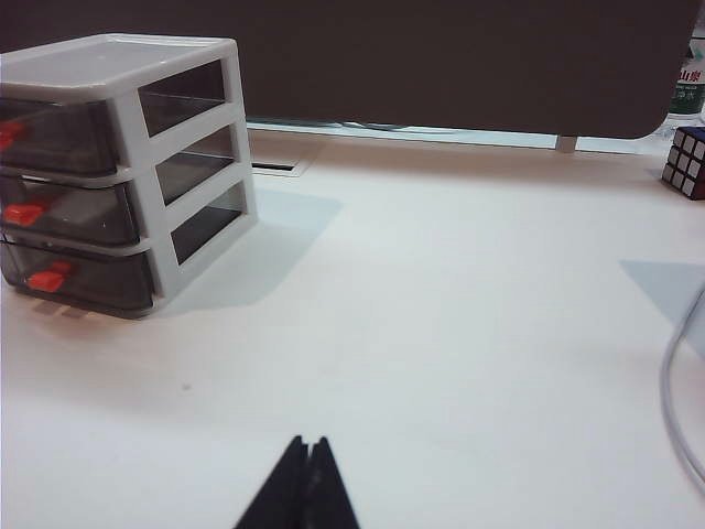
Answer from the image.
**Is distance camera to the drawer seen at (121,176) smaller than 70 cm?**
Yes

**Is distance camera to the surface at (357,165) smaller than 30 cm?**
No

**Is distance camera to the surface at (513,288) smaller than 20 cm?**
No

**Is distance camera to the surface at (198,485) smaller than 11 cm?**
No

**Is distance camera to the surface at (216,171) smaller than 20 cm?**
No

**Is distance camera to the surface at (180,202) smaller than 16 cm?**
No

